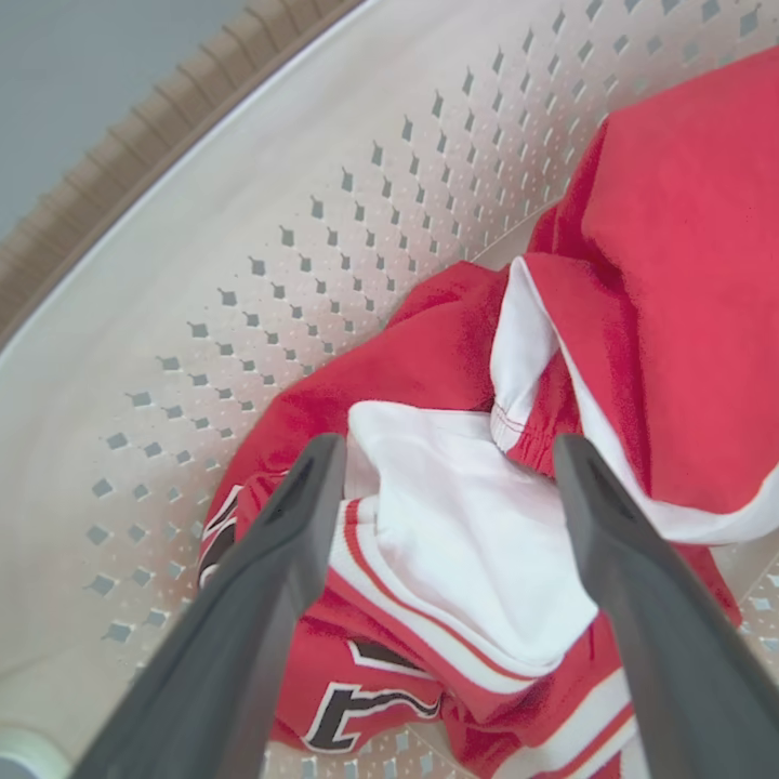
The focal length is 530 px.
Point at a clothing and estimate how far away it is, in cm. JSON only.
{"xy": [648, 339], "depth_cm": 15.1}
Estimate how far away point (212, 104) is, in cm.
12.1
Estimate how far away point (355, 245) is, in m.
0.20
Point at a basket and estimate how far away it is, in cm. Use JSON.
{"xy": [345, 155], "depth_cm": 16.5}
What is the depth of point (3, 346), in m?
0.11
